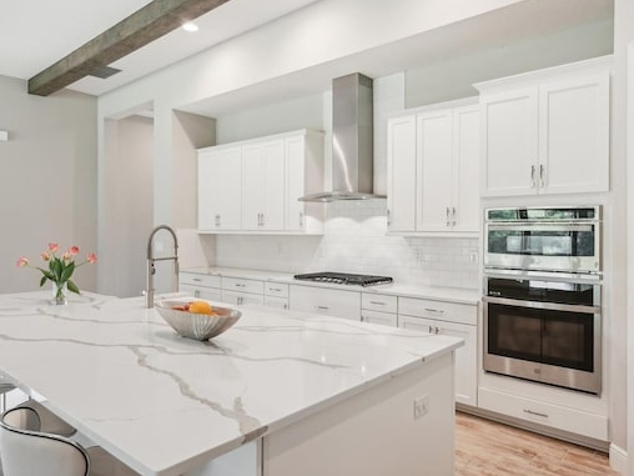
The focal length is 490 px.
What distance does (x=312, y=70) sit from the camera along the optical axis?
442cm

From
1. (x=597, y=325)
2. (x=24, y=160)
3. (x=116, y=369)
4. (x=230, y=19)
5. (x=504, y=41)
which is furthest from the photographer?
(x=24, y=160)

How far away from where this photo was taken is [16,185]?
655cm

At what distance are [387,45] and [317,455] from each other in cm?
325

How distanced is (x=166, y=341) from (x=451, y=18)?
2.85m

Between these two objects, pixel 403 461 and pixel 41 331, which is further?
pixel 41 331

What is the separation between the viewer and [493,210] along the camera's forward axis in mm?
3396

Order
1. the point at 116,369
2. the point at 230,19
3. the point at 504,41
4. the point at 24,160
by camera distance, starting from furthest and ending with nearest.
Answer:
the point at 24,160 → the point at 230,19 → the point at 504,41 → the point at 116,369

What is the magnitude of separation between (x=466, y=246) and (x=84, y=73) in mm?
4727

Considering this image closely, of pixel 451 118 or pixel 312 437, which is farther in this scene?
pixel 451 118

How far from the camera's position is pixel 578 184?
3.00 meters

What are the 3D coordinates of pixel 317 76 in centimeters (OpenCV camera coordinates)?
(1, -153, 460)

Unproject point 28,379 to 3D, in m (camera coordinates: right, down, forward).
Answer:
(-0.92, 0.45, 1.55)

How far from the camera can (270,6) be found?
4.37 meters

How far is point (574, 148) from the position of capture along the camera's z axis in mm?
3018

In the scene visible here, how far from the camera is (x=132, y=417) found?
1223mm

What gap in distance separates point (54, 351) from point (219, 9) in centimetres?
363

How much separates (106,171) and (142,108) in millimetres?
1267

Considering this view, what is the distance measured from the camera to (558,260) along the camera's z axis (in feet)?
10.2

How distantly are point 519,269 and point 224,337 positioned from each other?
2.13 m

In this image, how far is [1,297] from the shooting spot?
3.58 m

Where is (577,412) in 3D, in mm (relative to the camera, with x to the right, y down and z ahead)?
(1626, 1091, 3036)

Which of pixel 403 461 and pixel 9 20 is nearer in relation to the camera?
pixel 403 461
